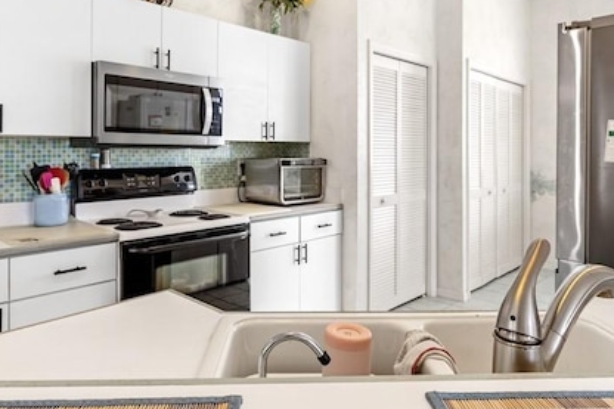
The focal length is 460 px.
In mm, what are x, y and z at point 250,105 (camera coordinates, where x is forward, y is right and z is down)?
(3078, -389, -678)

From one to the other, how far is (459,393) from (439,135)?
3675 millimetres

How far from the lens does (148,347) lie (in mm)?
911

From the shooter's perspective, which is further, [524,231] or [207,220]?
[524,231]

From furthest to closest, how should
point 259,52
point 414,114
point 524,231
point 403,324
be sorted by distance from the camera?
point 524,231, point 414,114, point 259,52, point 403,324

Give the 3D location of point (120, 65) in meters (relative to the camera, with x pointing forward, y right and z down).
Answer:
(2.32, -0.97, -0.72)

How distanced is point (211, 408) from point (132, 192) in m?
2.38

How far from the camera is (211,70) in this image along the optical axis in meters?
2.83

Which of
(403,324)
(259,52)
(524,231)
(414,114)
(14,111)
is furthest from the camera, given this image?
(524,231)

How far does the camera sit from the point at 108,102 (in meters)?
2.33

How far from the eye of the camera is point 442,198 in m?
4.12

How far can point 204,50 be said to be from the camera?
2.77 meters

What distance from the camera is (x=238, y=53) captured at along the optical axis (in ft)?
9.73

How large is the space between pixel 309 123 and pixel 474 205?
1855 mm

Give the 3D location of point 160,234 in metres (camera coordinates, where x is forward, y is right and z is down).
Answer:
(2.28, -0.73, 0.14)

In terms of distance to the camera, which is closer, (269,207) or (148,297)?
(148,297)

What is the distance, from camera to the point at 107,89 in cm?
231

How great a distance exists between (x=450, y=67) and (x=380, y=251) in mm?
1758

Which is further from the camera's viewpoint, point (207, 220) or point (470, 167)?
point (470, 167)

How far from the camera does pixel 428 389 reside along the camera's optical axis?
0.67 meters

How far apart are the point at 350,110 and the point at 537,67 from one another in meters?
3.22

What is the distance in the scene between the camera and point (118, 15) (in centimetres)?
237

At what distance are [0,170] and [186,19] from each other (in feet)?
4.28
